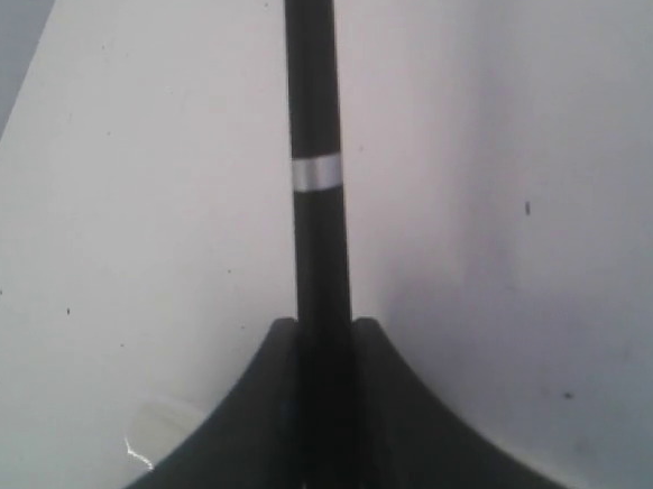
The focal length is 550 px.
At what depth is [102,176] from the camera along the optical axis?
0.801 ft

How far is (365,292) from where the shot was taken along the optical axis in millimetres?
137

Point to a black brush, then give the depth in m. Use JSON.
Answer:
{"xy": [316, 82], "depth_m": 0.095}

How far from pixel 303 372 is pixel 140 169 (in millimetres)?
146

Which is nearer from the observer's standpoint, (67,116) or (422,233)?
(422,233)

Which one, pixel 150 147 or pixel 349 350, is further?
pixel 150 147

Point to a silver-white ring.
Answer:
(316, 174)

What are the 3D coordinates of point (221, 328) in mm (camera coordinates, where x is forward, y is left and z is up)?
(178, 34, -27)

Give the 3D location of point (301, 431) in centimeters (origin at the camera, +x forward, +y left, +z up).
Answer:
(10.0, 0.5, -3.3)

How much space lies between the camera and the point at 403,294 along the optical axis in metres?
0.128

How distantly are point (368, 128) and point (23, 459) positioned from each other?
0.289m

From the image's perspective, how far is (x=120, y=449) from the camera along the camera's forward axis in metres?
0.227

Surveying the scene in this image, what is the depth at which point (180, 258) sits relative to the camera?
0.196 m

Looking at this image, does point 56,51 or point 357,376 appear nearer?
point 357,376

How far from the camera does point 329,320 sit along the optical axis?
97mm

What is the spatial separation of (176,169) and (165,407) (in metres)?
0.086

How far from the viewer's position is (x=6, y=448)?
0.330m

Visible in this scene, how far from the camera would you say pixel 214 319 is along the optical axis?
0.180m

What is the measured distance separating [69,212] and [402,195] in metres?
0.202
